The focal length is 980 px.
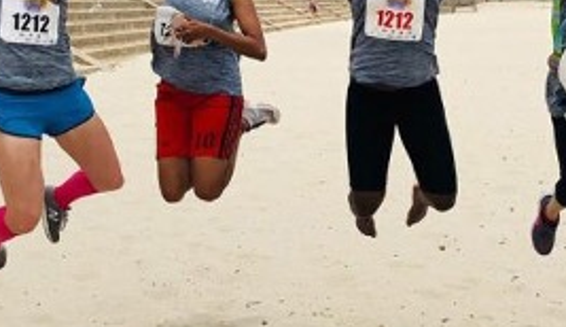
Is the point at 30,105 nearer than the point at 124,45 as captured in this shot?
Yes

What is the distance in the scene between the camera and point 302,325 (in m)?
5.53

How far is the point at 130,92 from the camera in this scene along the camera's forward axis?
15.7m

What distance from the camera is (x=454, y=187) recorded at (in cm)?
524

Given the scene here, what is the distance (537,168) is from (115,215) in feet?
13.5

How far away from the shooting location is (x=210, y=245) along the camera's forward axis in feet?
23.4

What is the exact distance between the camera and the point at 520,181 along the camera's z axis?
896 centimetres

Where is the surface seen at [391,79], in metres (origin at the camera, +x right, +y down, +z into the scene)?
(0.55, -0.43, 4.95)

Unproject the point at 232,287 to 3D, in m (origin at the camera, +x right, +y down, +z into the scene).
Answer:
(-0.31, 0.77, 6.22)

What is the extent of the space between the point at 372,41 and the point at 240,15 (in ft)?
2.45

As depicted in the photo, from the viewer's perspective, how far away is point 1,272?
21.6ft

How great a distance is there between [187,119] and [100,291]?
1.35 metres

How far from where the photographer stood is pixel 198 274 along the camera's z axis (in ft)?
21.3

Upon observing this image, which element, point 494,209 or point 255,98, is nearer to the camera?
point 494,209

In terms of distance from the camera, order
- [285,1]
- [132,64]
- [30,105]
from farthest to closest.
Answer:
[285,1], [132,64], [30,105]

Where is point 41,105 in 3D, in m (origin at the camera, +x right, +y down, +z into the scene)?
(-1.15, -0.28, 4.72)

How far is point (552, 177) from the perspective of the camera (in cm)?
914

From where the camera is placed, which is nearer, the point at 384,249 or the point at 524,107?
the point at 384,249

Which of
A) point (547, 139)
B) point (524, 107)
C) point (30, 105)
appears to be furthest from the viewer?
point (524, 107)

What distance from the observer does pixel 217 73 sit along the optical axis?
5.46 metres

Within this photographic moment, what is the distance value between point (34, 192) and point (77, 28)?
17.6 metres

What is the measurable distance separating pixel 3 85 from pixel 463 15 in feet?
137

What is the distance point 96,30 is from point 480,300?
59.7ft
